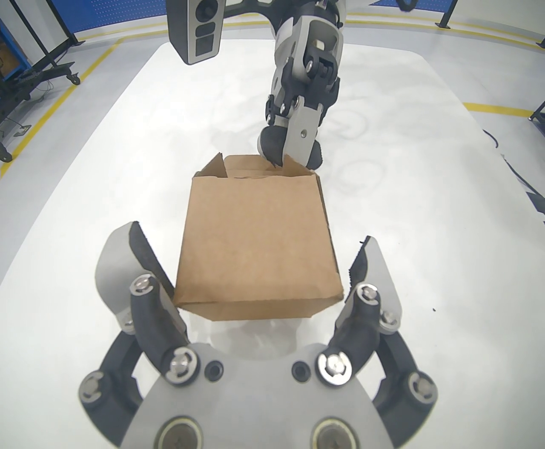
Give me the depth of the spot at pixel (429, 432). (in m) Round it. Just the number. 0.12
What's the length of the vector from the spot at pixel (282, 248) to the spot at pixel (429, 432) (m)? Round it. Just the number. 0.17
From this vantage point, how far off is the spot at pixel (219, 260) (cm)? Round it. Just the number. 10
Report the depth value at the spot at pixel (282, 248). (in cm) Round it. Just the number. 10
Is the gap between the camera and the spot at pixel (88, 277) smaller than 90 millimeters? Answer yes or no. No.
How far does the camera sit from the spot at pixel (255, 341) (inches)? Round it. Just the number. 6
